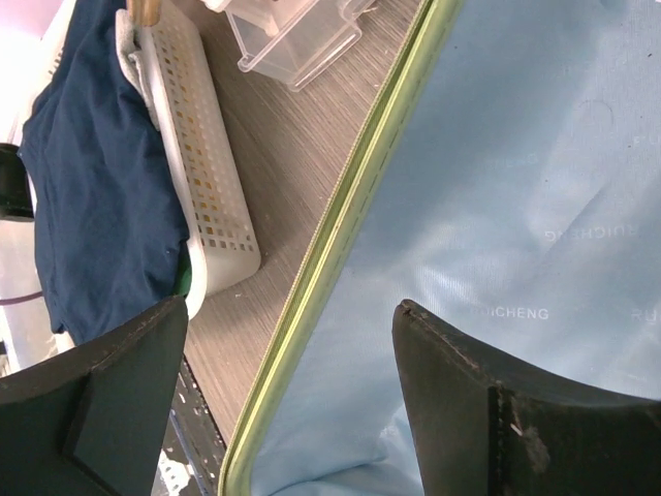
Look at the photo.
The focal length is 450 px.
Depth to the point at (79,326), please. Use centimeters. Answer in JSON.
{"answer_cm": 35.8}
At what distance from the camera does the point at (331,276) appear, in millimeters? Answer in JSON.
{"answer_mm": 231}
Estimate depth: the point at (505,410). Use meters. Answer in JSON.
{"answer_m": 0.073}
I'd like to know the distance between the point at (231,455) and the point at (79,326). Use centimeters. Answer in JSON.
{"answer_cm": 18.9}
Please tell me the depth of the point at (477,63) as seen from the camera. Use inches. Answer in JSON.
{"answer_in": 9.2}
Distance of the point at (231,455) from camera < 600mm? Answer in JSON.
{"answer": true}
